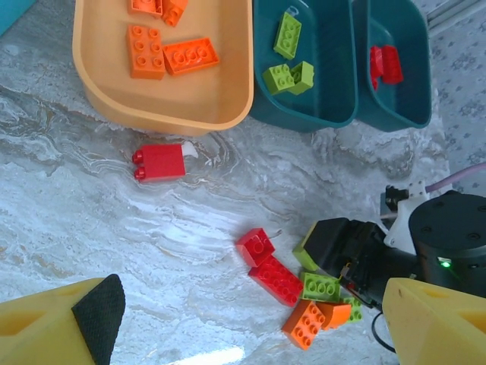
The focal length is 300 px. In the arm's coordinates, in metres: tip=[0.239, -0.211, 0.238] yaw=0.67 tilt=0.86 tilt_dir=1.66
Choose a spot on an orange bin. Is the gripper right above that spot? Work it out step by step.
Orange bin: at (167, 121)
Where the gripper would land: (124, 268)
Gap right in the picture ≈ 0.013 m
Gap up in the picture ≈ 0.124 m
Picture right, in the arm's axes = (cos(yaw), sin(yaw)) = (cos(0.67), sin(0.67)) = (0.784, 0.621)
Picture up, in the arm's axes = (-sin(yaw), cos(yaw)) = (-0.621, 0.784)
Move = gap right · picture right + gap up · picture up = 0.013 · (0.784, 0.621) + 0.124 · (-0.621, 0.784) = (-0.067, 0.105) m
Goal = tip + move = (0.239, -0.211) + (-0.067, 0.105) = (0.172, -0.106) m
Length of the move = √((-0.067)² + 0.105²) = 0.125 m
Lined up (within 0.02 m)? 0.125 ≥ 0.02, so no
